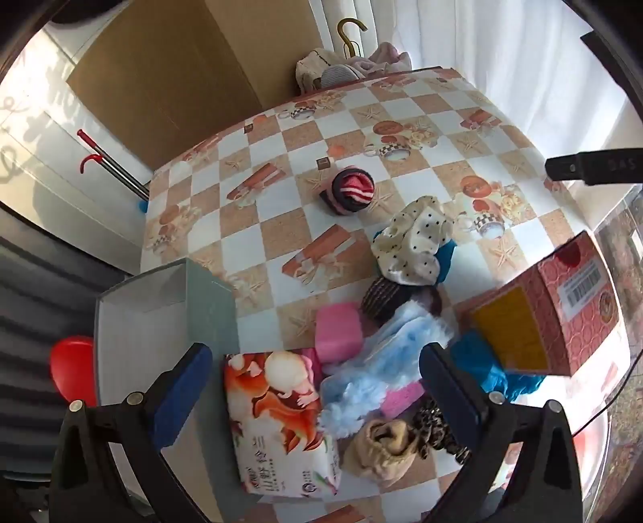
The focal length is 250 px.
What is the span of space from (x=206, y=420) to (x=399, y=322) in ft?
0.610

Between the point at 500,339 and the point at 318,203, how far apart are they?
0.272 metres

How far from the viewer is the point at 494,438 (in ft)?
0.146

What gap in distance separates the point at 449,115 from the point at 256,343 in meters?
0.490

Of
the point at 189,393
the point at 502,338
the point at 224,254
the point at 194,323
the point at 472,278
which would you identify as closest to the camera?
the point at 189,393

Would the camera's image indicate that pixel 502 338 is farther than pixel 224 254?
No

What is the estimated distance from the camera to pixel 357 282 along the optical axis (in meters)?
0.280

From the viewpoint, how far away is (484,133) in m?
0.304

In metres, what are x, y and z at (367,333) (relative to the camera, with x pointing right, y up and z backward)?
(0.049, -0.055, -0.224)

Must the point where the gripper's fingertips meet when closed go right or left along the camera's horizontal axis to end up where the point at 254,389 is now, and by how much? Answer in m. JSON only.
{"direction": "left", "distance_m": 0.054}

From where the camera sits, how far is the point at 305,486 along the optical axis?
16.1cm

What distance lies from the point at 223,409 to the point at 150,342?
0.205 m

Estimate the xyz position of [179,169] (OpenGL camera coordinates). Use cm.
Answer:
(-29.3, 22.6, -44.1)

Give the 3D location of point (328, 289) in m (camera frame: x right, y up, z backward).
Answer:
(0.015, -0.018, -0.286)

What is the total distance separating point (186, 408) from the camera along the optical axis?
0.078 metres

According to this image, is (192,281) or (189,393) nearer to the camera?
(189,393)

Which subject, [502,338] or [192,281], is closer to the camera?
[502,338]

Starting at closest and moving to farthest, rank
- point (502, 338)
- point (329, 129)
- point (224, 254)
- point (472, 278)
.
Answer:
point (502, 338), point (472, 278), point (224, 254), point (329, 129)

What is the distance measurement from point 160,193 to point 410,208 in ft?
1.600

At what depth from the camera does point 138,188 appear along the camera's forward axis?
0.685m

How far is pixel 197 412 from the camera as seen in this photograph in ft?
0.563

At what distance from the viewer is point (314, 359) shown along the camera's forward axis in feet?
0.686

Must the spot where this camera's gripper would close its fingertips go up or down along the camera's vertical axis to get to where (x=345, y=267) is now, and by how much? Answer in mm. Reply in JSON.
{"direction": "up", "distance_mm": 43}

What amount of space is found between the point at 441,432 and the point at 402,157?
355 mm

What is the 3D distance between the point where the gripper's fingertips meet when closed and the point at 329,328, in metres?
0.097

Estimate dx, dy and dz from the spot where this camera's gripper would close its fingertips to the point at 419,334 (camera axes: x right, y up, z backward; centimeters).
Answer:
(7.5, -0.9, -3.4)

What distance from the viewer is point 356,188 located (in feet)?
0.918
